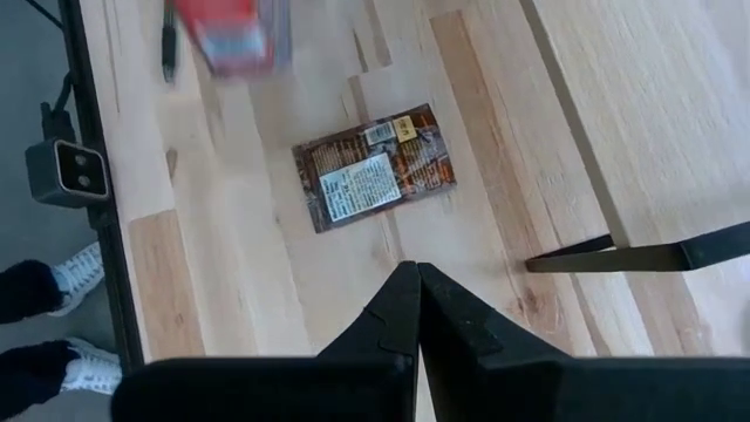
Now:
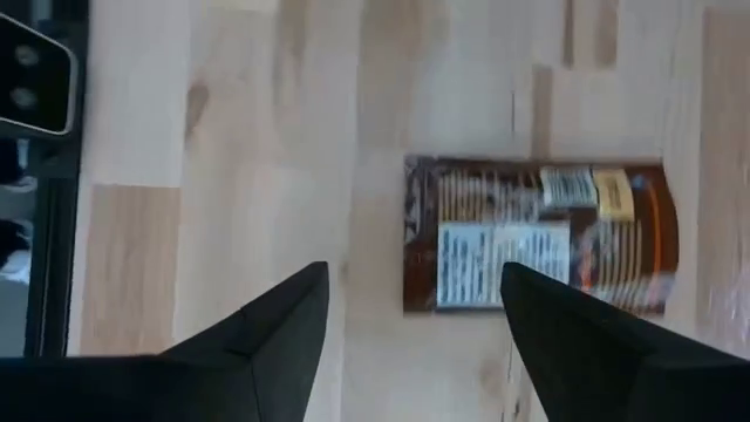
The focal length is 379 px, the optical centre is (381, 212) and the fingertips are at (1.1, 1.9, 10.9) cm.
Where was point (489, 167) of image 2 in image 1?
[336, 138]
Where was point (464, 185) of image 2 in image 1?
[326, 152]
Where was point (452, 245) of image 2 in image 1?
[329, 186]
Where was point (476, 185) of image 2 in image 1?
[332, 150]
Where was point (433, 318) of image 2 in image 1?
[333, 229]
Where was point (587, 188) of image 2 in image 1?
[389, 130]
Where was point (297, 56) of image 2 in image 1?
[219, 116]
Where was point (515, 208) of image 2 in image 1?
[355, 154]
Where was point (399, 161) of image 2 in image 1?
[289, 152]
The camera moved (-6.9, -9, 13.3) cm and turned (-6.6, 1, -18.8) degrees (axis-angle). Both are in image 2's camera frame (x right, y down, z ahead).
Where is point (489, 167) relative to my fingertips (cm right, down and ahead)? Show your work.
Match in image 1: (336, 138)
Lens distortion: small
Without the rotation = (336, 138) rotated by (6.6, -1, 18.8) degrees = (362, 80)
Shift in x = 362 − 489 = -127 px
Pixels from centre = 362 − 381 = -19 px
Depth = (focal length × move right − pixels from centre × move ahead) ÷ shift = (379 × (-6.9) − (-19) × 13.3) ÷ (-127) = (-2615.1 − (-252.7)) ÷ (-127) = -2362.4 ÷ (-127) = 18.6 cm
Right of the camera = (x − centre x) × depth ÷ focal length = (489 − 381) × 18.6 ÷ 379 = 5.3 cm
Down from the camera = (y − centre y) × depth ÷ focal length = (167 − 212) × 18.6 ÷ 379 = -2.2 cm
From the fingertips = (right, down, depth) − fingertips = (5.3, -2.2, 18.6) − (1.1, 1.9, 10.9) = (4.2, -4.1, 7.7) cm
Would closing now pinch that exact spot? no
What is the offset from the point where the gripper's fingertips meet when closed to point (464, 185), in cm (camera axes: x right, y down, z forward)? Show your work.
Match in image 1: (326, 152)
Lens distortion: small
Without the rotation = (326, 152) rotated by (6.6, -1, 18.8) degrees = (348, 91)
Shift in x = 348 − 464 = -116 px
Pixels from centre = 348 − 381 = -33 px
Depth = (focal length × move right − pixels from centre × move ahead) ÷ shift = (379 × (-6.9) − (-33) × 13.3) ÷ (-116) = (-2615.1 − (-438.9)) ÷ (-116) = -2176.2 ÷ (-116) = 18.8 cm
Right of the camera = (x − centre x) × depth ÷ focal length = (464 − 381) × 18.8 ÷ 379 = 4.1 cm
Down from the camera = (y − centre y) × depth ÷ focal length = (185 − 212) × 18.8 ÷ 379 = -1.3 cm
From the fingertips = (right, down, depth) − fingertips = (4.1, -1.3, 18.8) − (1.1, 1.9, 10.9) = (3.0, -3.2, 7.9) cm
Would closing now pinch that exact spot? no
